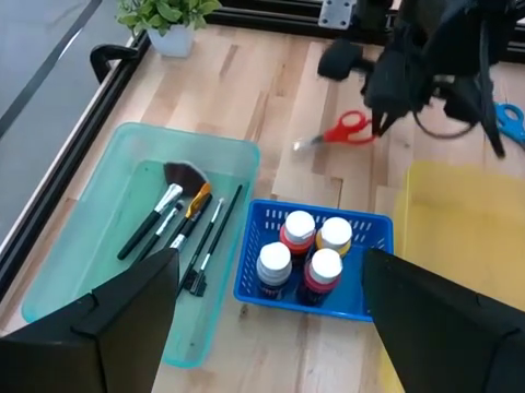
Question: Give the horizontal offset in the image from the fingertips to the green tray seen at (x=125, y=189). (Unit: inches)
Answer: Left: 6.5 inches

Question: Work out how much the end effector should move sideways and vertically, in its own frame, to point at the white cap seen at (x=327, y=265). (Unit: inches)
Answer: Right: 2.6 inches / down: 4.1 inches

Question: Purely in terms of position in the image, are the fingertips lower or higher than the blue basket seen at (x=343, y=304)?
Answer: Higher

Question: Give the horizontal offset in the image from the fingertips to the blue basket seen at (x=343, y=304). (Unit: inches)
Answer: Right: 4.1 inches

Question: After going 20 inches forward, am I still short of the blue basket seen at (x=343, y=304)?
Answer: No

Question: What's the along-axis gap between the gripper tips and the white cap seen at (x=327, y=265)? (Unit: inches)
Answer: 6.9 inches

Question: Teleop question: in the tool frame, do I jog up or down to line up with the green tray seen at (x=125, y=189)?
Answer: Down

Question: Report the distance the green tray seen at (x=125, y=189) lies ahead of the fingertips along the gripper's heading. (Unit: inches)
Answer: 14.0 inches

